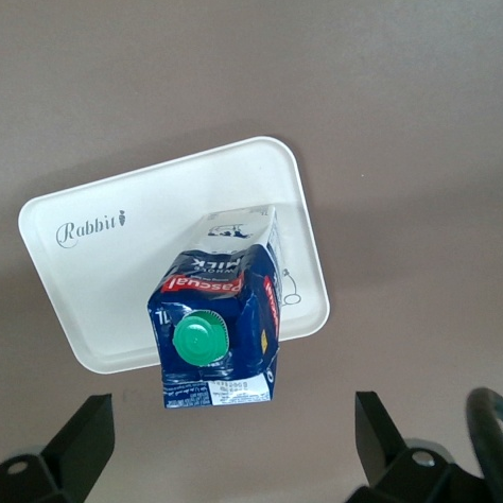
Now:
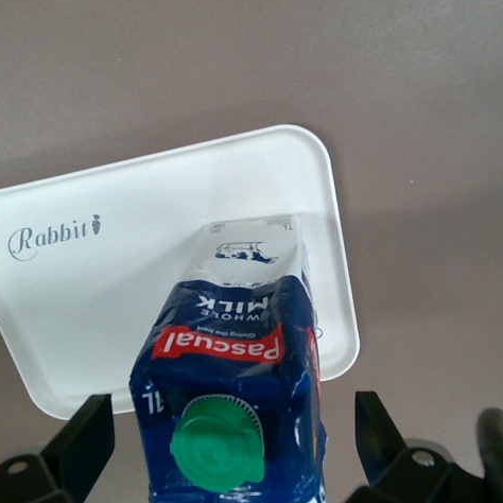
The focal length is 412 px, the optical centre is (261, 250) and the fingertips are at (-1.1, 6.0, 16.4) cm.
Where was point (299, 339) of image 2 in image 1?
[255, 279]
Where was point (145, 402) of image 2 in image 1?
[157, 317]
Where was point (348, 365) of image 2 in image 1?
[321, 323]
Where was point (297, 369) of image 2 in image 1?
[248, 293]
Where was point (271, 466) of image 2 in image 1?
[233, 351]
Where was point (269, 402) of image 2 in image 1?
[230, 311]
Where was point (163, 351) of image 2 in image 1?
[168, 288]
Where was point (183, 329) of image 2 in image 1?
[181, 276]
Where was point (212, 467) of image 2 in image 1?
[197, 350]
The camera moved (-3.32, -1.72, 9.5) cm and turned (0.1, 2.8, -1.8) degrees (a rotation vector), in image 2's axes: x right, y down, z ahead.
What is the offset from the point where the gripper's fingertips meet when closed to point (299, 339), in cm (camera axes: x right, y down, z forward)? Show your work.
Same point in image 1: (255, 279)
Lens distortion: small
With the camera's turn undone = (255, 279) rotated by (-0.1, -2.8, 1.8) degrees = (234, 279)
Disparity in x = 234 - 299 = -65 px
Pixels from centre = 234 - 261 = -27 px
Depth = (focal length × move right - pixels from centre × move ahead) / disparity = (412 × (-3.32) - (-27) × 9.5) / (-65) = (-1367.84 - (-256.5)) / (-65) = -1111.34 / (-65) = 17.1 cm
Right of the camera = (x - centre x) × depth / focal length = (299 - 261) × 17.1 / 412 = 1.6 cm
Down from the camera = (y - centre y) × depth / focal length = (339 - 250) × 17.1 / 412 = 3.7 cm
From the fingertips = (right, down, depth) - fingertips = (1.6, 3.7, 17.1) - (-1.1, 6.0, 16.4) = (2.7, -2.3, 0.7) cm
Would the fingertips close on that exact spot? no
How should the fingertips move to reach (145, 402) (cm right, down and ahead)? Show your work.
Same point in image 1: (157, 317)
Lens distortion: small
With the camera's turn undone = (157, 317) rotated by (-0.1, -2.8, 1.8) degrees = (133, 315)
Disparity in y = 315 - 402 = -87 px
Pixels from centre = 315 - 250 = 65 px
Depth = (focal length × move down - pixels from centre × move ahead) / disparity = (412 × (-1.72) - 65 × 9.5) / (-87) = (-708.64 - 617.5) / (-87) = -1326.14 / (-87) = 15.2 cm
Right of the camera = (x - centre x) × depth / focal length = (145 - 261) × 15.2 / 412 = -4.3 cm
Down from the camera = (y - centre y) × depth / focal length = (402 - 250) × 15.2 / 412 = 5.6 cm
From the fingertips = (right, down, depth) - fingertips = (-4.3, 5.6, 15.2) - (-1.1, 6.0, 16.4) = (-3.2, -0.4, -1.2) cm
Would the fingertips close on that exact spot? maybe
